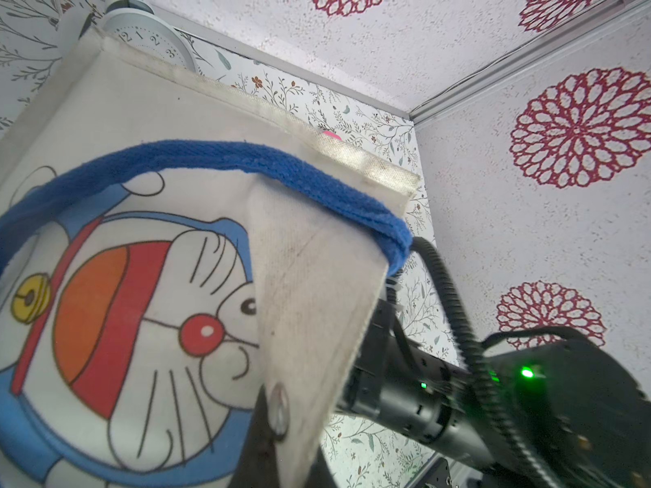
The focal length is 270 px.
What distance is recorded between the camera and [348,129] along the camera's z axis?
0.556 meters

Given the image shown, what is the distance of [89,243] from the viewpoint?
4.68 inches

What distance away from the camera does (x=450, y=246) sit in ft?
2.628

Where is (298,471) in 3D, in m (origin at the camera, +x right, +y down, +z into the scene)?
(-0.006, 0.049, 0.063)

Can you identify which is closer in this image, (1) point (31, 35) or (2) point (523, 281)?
(1) point (31, 35)

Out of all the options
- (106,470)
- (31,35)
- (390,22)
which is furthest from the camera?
(390,22)

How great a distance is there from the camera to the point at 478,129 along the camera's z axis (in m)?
0.738

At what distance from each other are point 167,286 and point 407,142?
700 mm

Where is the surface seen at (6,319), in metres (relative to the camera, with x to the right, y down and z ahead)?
(-0.143, 0.032, 0.102)

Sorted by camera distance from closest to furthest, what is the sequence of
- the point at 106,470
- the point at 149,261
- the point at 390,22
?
the point at 106,470 < the point at 149,261 < the point at 390,22

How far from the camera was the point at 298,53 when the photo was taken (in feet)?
1.611

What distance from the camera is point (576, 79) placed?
2.042 ft

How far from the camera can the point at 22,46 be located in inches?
8.65

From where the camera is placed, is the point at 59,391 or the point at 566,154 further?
the point at 566,154

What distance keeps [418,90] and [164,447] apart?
79.9 cm

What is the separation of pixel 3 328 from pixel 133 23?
29.5 centimetres

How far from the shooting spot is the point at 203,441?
0.339ft

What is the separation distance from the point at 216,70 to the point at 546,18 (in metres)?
0.633

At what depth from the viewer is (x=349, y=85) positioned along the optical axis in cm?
61.1

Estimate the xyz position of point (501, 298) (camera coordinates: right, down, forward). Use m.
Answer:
(0.416, 0.124, 0.730)

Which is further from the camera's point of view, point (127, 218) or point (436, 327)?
point (436, 327)

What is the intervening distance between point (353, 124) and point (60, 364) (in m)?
0.571

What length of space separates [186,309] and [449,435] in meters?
0.166
